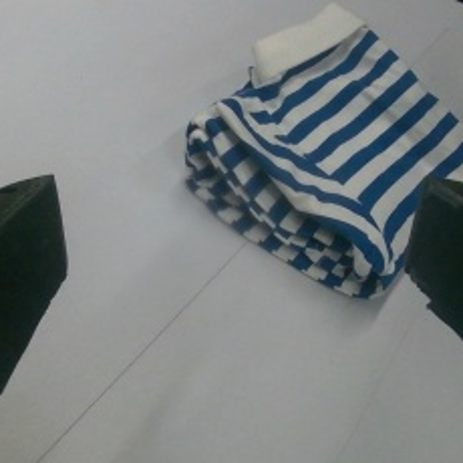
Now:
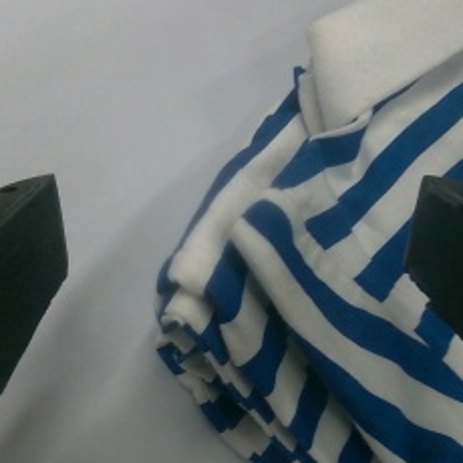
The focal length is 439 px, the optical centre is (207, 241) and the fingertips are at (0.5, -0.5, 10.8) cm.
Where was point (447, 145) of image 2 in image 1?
[324, 93]
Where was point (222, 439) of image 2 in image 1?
[217, 219]
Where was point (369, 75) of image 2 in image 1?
[279, 60]
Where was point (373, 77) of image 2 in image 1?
[281, 61]
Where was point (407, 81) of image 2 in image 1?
[299, 62]
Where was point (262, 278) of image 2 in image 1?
[231, 125]
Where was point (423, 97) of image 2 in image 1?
[311, 74]
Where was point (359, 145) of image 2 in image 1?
[278, 92]
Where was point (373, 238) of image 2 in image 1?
[284, 127]
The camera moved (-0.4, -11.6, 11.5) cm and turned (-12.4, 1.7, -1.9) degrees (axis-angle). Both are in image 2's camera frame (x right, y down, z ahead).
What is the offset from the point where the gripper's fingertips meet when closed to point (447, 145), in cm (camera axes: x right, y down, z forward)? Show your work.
Same point in image 1: (324, 93)
Lens distortion: small
Corrected for the turn = (324, 93) rotated by (12.4, -1.7, 1.9) degrees = (328, -17)
Parallax in y = -17 - 145 = -162 px
Pixels from centre = -17 - 241 = -258 px
Depth = (focal length · move down - pixels from centre · move ahead) / parallax = (439 · (-11.6) - (-258) · 11.5) / (-162) = (-5092.4 - (-2967)) / (-162) = -2125.4 / (-162) = 13.1 cm
Right of the camera = (x - centre x) · depth / focal length = (447 - 207) · 13.1 / 439 = 7.2 cm
Down from the camera = (y - centre y) · depth / focal length = (145 - 241) · 13.1 / 439 = -2.9 cm
Offset = (right, down, depth) - fingertips = (7.2, -2.9, 13.1) - (0.5, -0.5, 10.8) = (6.7, -2.4, 2.3) cm
Between the fingers? no
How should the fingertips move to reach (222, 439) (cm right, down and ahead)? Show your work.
Same point in image 1: (217, 219)
Lens distortion: small
Corrected for the turn = (217, 219) rotated by (12.4, -1.7, 1.9) degrees = (206, 121)
Parallax in y = 121 - 439 = -318 px
Pixels from centre = 121 - 241 = -120 px
Depth = (focal length · move down - pixels from centre · move ahead) / parallax = (439 · (-11.6) - (-120) · 11.5) / (-318) = (-5092.4 - (-1380)) / (-318) = -3712.4 / (-318) = 11.7 cm
Right of the camera = (x - centre x) · depth / focal length = (222 - 207) · 11.7 / 439 = 0.4 cm
Down from the camera = (y - centre y) · depth / focal length = (439 - 241) · 11.7 / 439 = 5.3 cm
Offset = (right, down, depth) - fingertips = (0.4, 5.3, 11.7) - (0.5, -0.5, 10.8) = (-0.1, 5.8, 0.9) cm
Between the fingers? no
